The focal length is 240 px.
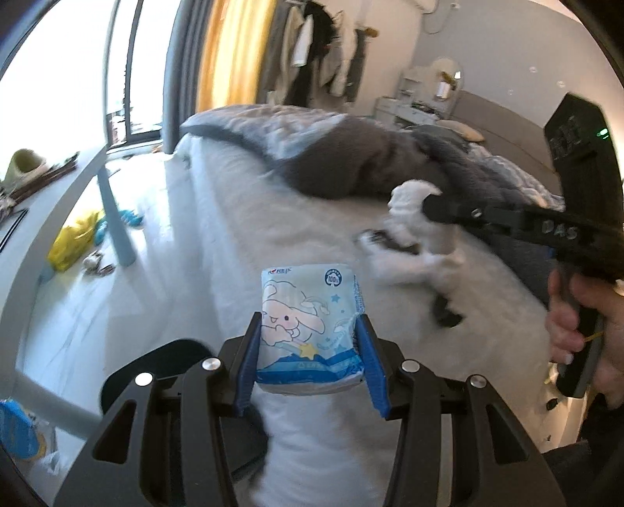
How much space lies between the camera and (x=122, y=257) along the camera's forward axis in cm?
69.1

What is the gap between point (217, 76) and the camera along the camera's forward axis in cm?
122.5

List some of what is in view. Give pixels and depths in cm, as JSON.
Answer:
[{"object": "light blue tissue pack", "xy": [308, 312], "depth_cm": 11.7}, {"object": "white wad", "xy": [410, 195], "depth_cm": 14.5}, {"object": "white bed", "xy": [242, 218], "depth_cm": 31.5}]

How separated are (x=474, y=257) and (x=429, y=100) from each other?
2.33 m

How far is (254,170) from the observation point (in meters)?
0.43

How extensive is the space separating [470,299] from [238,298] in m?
0.29

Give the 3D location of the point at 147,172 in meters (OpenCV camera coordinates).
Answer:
(-1.100, -0.584, 1.261)

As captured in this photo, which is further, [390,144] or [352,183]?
[390,144]

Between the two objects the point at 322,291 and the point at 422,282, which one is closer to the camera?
the point at 322,291

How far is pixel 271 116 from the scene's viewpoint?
0.72 m

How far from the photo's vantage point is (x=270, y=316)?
114mm

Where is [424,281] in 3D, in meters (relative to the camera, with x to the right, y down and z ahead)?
(0.129, 0.025, 0.249)

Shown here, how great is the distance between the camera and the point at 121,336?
520mm

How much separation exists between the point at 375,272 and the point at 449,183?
36.1 cm

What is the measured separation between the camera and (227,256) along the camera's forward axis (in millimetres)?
301

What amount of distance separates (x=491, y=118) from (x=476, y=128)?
18.9cm

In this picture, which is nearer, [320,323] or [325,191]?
[320,323]

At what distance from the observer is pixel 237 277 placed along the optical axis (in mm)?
273
